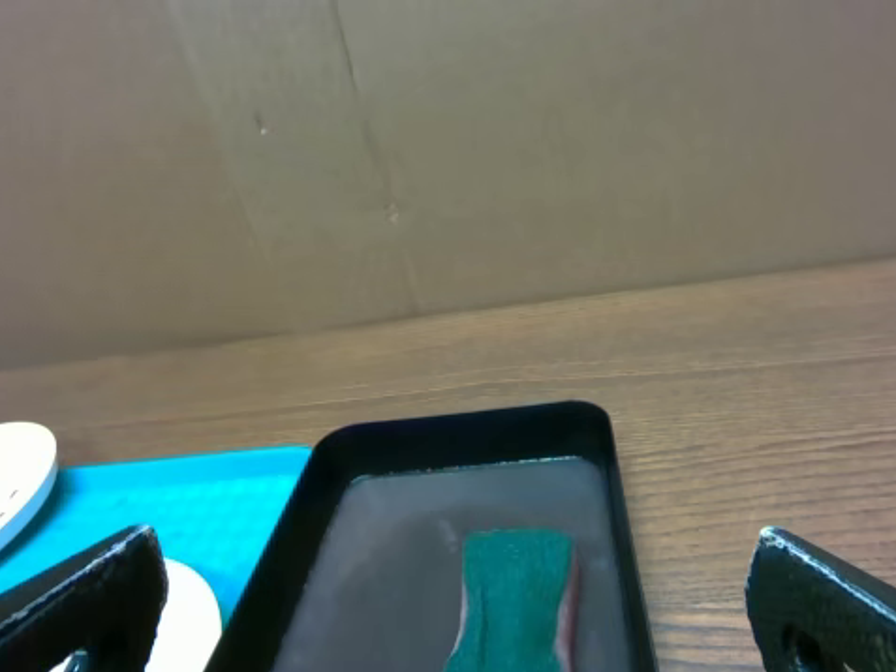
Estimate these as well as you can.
Quick one: lateral offset from the jaws to the black tray @ [410, 481]? Use centimetres. Roughly is fine. Format: JSON Count right as positive.
Answer:
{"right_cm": -3}
How far are the tips of the gripper jaws from the green sponge @ [519, 562]? Use centimetres. Roughly is fine. Format: JSON
Answer:
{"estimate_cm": 21}
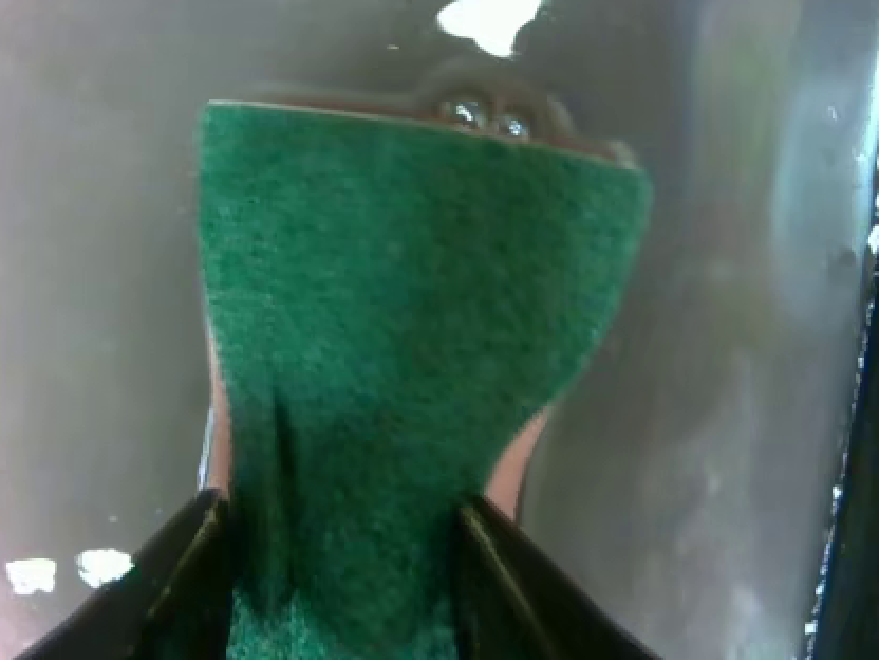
Quick one: lateral offset from the jaws to the green sponge @ [417, 246]? Use centimetres. Roughly is fine. Format: JSON Use signs: + is right.
Answer:
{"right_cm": 1}
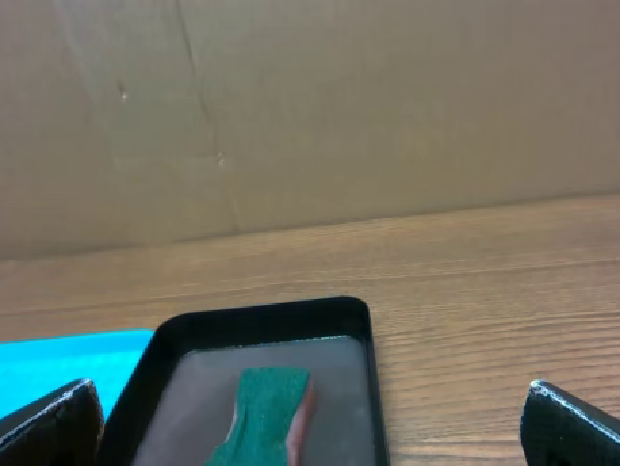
Quick one: lateral offset from the jaws to the green sponge @ [248, 455]? Use centimetres. Roughly is fine. Format: JSON Count right as positive.
Answer:
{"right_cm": -4}
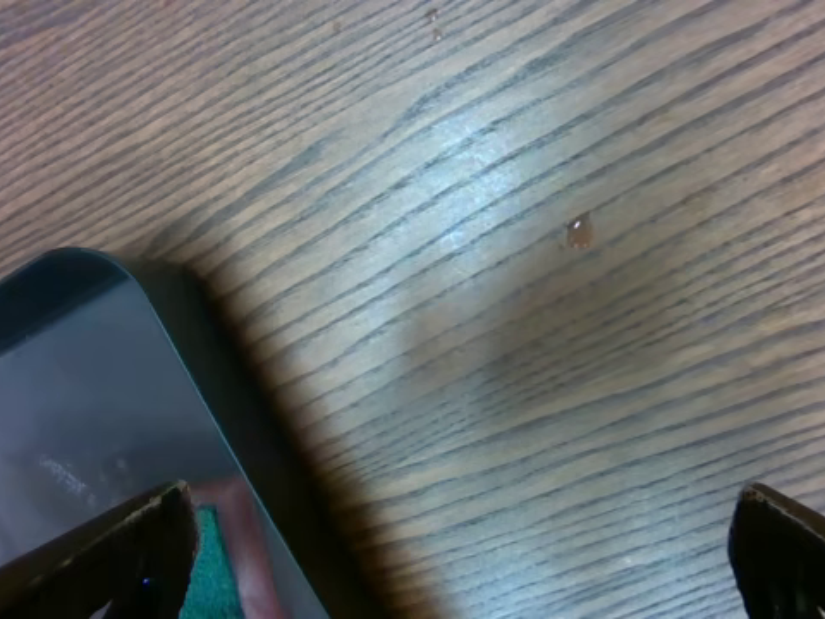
Quick one: lateral offset from the jaws to the green sponge @ [212, 592]? Use centimetres. Roughly is fine. Format: JSON Count right as positive.
Answer:
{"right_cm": -10}
